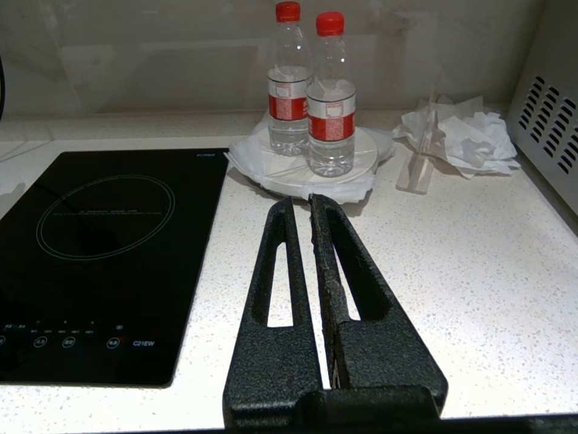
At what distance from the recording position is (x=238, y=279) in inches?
17.70

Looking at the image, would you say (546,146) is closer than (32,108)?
Yes

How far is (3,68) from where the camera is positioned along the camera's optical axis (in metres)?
0.657

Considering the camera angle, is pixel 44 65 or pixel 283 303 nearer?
pixel 283 303

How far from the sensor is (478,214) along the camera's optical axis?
52.9 centimetres

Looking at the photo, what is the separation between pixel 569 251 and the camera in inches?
18.65

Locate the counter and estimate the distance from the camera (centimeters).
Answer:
[492,272], 45.3 centimeters

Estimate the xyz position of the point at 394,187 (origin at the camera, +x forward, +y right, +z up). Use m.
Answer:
(0.581, 0.154, 0.044)

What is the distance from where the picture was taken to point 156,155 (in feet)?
2.172

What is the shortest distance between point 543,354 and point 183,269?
1.260 feet

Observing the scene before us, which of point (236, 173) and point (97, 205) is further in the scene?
point (236, 173)

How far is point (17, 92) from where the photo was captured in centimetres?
68.6

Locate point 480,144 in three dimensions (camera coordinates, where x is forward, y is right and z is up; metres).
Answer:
(0.596, 0.289, 0.110)

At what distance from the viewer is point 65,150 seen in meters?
0.688

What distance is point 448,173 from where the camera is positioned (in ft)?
1.979

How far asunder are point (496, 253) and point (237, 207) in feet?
1.114

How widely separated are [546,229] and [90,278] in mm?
570

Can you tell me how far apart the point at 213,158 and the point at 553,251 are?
19.68 inches
